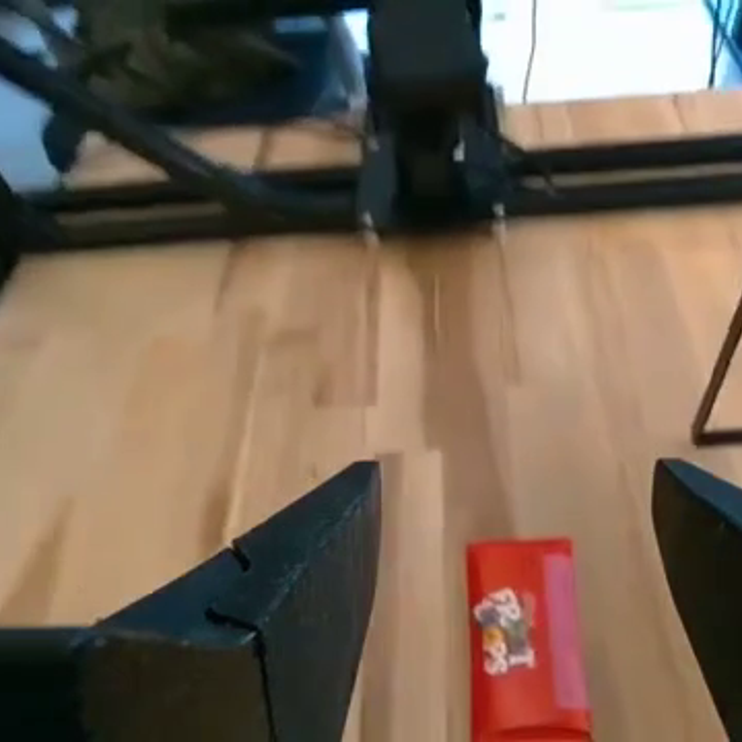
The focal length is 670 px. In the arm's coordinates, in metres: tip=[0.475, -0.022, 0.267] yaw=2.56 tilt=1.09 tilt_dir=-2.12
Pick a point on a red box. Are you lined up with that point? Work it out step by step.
Red box: pixel (528, 679)
Going straight down, the gripper lands at: (523, 725)
Error right in the picture ≈ 0.002 m
Error up in the picture ≈ 0.013 m
Picture right, in the arm's axes = (cos(yaw), sin(yaw)) = (cos(2.56), sin(2.56)) = (-0.836, 0.549)
Picture up, in the arm's axes = (-sin(yaw), cos(yaw)) = (-0.549, -0.836)
Move = error right · picture right + error up · picture up = 0.002 · (-0.836, 0.549) + 0.013 · (-0.549, -0.836) = (-0.009, -0.010) m
New position = tip + move = (0.475, -0.022) + (-0.009, -0.010) = (0.466, -0.032) m
Length of the move = √((-0.009)² + (-0.010)²) = 0.013 m
Lined up (within 0.02 m)? 0.013 < 0.02, so yes
